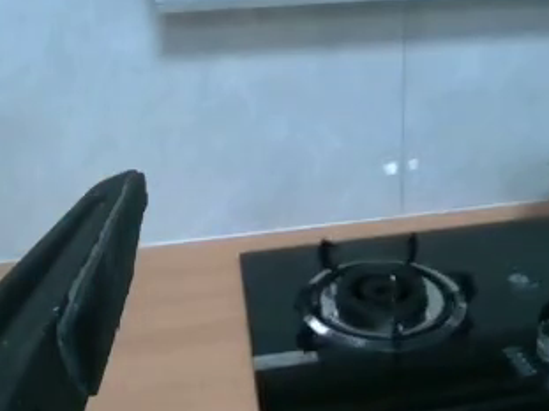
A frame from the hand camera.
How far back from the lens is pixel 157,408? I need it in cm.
57.9 cm
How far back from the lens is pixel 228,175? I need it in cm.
94.7 cm
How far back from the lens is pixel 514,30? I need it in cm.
86.1 cm
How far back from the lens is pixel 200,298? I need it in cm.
75.2 cm
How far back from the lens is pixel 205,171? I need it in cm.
94.1 cm
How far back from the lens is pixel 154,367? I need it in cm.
63.7 cm
